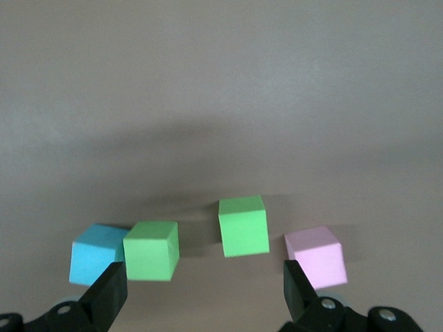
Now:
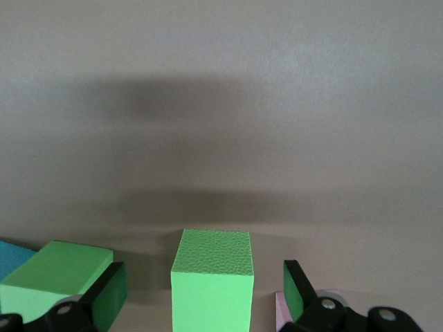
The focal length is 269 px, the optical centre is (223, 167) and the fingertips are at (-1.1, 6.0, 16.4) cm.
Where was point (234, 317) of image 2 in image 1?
[258, 239]
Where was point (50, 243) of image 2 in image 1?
[139, 222]
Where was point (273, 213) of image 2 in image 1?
[274, 181]
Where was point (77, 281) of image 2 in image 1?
[165, 233]
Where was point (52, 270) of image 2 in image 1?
[148, 231]
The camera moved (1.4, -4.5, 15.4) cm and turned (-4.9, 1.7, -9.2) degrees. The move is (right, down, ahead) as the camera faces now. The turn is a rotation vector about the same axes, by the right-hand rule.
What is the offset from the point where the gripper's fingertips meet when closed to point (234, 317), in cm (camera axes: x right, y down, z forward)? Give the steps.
In image 1: (258, 239)
Lens distortion: small
Without the rotation = (258, 239) rotated by (4.9, -1.7, 9.2) degrees = (239, 219)
Disparity in y = 219 − 317 = -98 px
Pixels from centre = 219 − 167 = 52 px
Depth = (focal length × move down − pixels from centre × move ahead) / disparity = (269 × (-4.5) − 52 × 15.4) / (-98) = (-1210.5 − 800.8) / (-98) = -2011.3 / (-98) = 20.5 cm
Right of the camera ≈ 0.9 cm
Down from the camera ≈ 11.6 cm
From the fingertips = (right, down, depth) − fingertips = (0.9, 11.6, 20.5) − (-1.1, 6.0, 16.4) = (2.0, 5.6, 4.1) cm
Between the fingers? no
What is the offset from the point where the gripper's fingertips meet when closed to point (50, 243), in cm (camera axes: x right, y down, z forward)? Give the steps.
In image 1: (139, 222)
Lens distortion: small
Without the rotation = (139, 222) rotated by (4.9, -1.7, 9.2) degrees = (125, 184)
Disparity in x = 125 − 50 = 75 px
Pixels from centre = 125 − 223 = -98 px
Depth = (focal length × move right − pixels from centre × move ahead) / disparity = (269 × 1.4 − (-98) × 15.4) / 75 = (376.6 − (-1509.2)) / 75 = 1885.8 / 75 = 25.1 cm
Right of the camera ≈ -16.3 cm
Down from the camera ≈ 7.3 cm
From the fingertips = (right, down, depth) − fingertips = (-16.3, 7.3, 25.1) − (-1.1, 6.0, 16.4) = (-15.2, 1.3, 8.7) cm
Between the fingers? no
